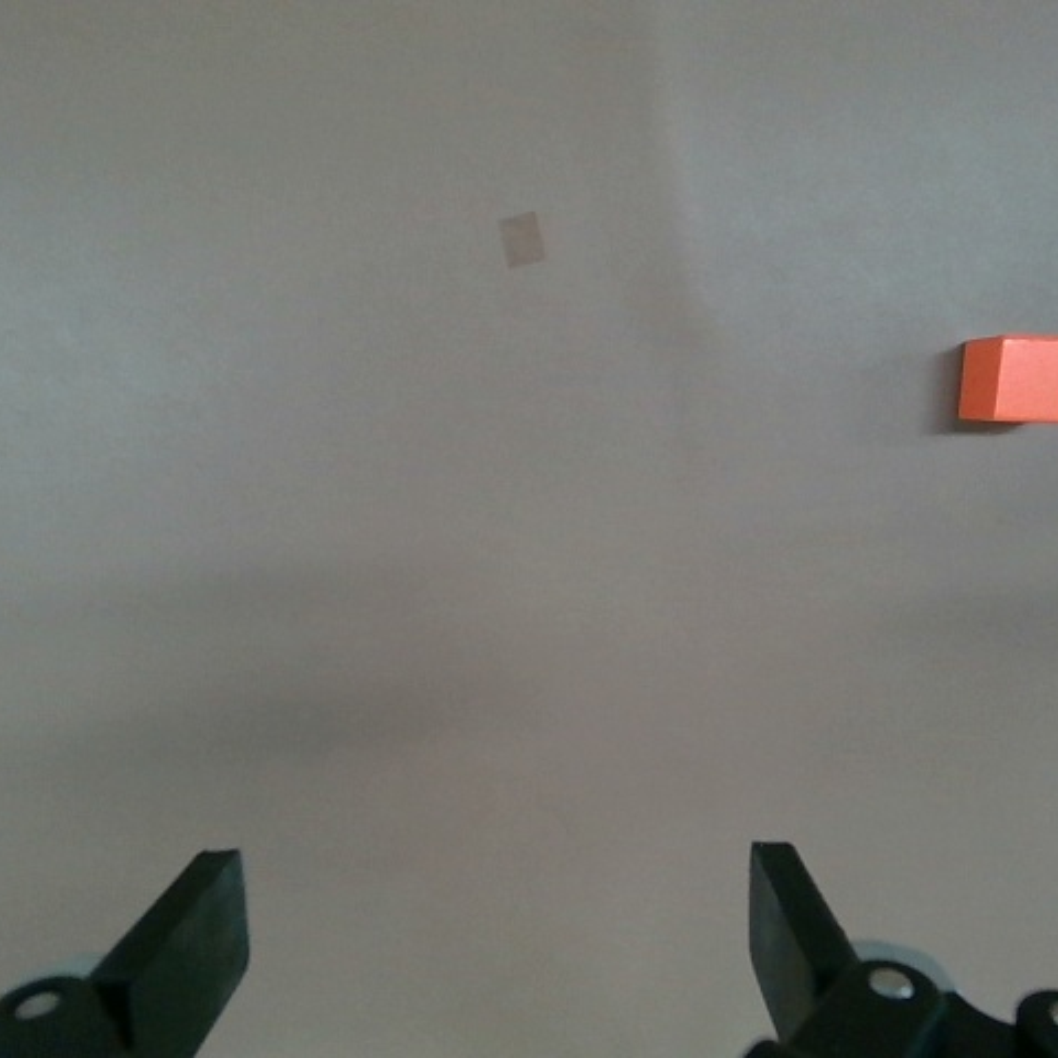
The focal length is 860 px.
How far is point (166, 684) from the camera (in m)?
0.58
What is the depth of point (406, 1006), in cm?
61.8
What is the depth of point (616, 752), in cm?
58.4
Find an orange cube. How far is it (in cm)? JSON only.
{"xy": [1017, 382], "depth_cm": 49.4}
